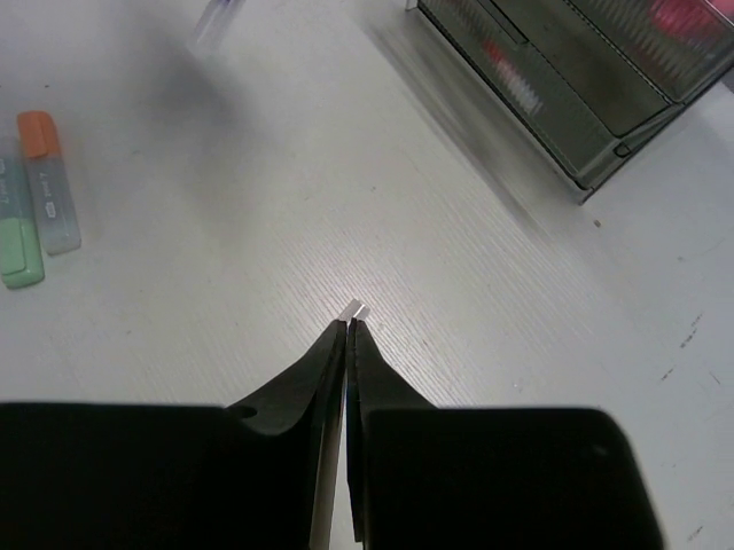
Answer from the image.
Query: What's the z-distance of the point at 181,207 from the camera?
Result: approx. 0.336 m
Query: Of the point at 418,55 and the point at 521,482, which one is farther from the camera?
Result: the point at 418,55
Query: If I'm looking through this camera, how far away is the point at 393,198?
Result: approx. 0.357 m
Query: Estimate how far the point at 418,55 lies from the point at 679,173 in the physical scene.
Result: approx. 0.258 m
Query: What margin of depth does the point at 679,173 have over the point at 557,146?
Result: approx. 0.059 m
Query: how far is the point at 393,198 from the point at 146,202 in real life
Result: approx. 0.189 m
